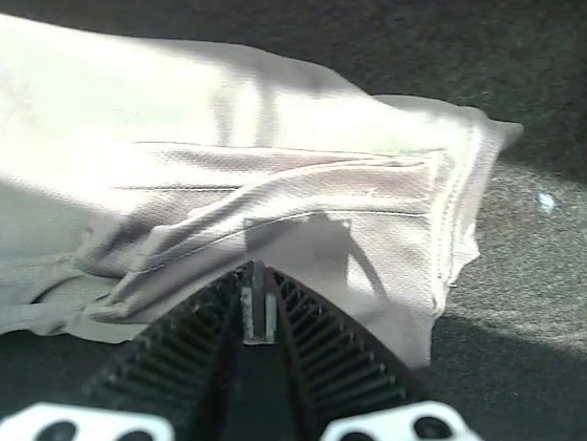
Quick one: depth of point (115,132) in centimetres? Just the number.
17.2
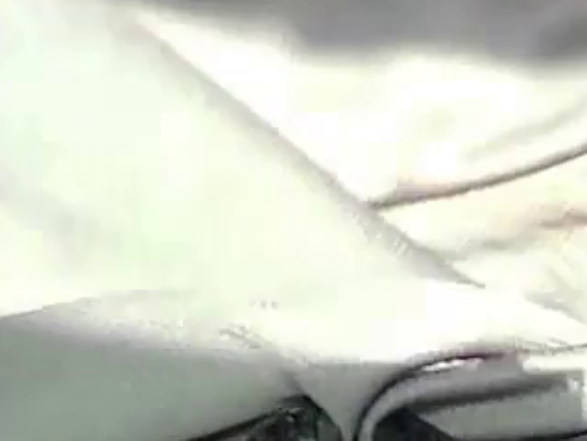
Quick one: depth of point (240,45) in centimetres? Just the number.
16.1
